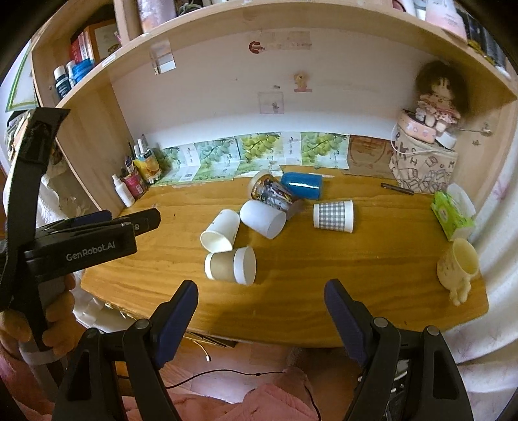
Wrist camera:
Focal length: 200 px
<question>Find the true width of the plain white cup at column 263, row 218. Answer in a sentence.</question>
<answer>To grasp the plain white cup at column 263, row 218, the gripper must open about 0.062 metres.</answer>
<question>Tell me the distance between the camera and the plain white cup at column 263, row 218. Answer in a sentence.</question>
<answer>Looking through the camera, the plain white cup at column 263, row 218 is about 0.414 metres away.</answer>
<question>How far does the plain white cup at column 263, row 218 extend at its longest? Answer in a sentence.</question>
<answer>Tip to tip, the plain white cup at column 263, row 218 measures about 0.102 metres.</answer>
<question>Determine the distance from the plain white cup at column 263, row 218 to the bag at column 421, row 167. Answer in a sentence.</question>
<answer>The bag at column 421, row 167 lies at a distance from the plain white cup at column 263, row 218 of about 0.472 metres.</answer>
